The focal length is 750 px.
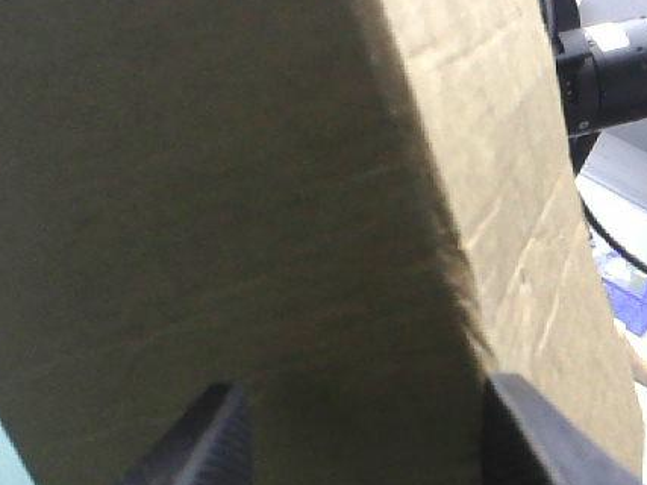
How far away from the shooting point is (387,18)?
101mm

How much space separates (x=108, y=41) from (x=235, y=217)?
0.031 m

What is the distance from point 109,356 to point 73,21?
0.184 feet

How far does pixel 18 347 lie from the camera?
13.8cm

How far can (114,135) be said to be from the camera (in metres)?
0.117

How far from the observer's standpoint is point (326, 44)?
102 mm

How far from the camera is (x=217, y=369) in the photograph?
127mm

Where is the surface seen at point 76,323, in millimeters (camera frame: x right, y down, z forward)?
(-42, 14, 132)

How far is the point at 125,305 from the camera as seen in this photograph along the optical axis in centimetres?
12.8

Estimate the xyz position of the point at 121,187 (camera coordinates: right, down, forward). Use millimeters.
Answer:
(-32, -9, 120)

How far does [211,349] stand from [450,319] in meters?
0.041

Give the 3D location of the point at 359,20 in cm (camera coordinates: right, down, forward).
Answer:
(0.5, -3.0, 10.0)

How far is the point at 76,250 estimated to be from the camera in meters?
0.127

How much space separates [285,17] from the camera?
102 millimetres

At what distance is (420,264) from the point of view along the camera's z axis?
4.33 inches

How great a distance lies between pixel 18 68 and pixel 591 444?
0.098 metres

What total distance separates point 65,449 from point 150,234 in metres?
0.050
